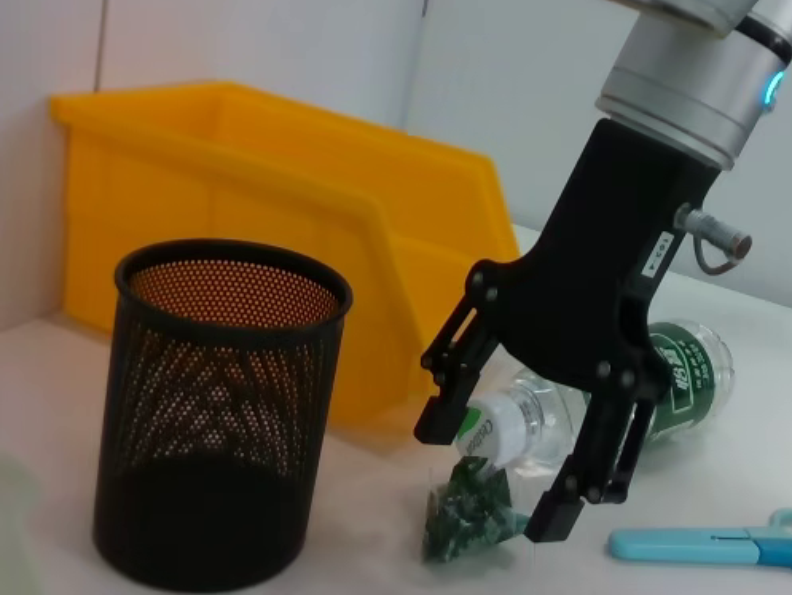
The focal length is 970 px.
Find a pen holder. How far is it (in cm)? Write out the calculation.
Position in the image: (215, 412)
Edge pixels: (106, 406), (325, 426)
Span in pixels = √((325 - 106)² + (426 - 406)²) = 220 px
Real span ≈ 7.5 cm
Depth = focal length × real span / span in pixels = 970 × 7.5 / 220 = 33.1 cm
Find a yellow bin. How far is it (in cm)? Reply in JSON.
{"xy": [270, 214], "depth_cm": 44.8}
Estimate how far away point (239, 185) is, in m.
0.450
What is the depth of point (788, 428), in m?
0.574
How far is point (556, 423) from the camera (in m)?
0.447
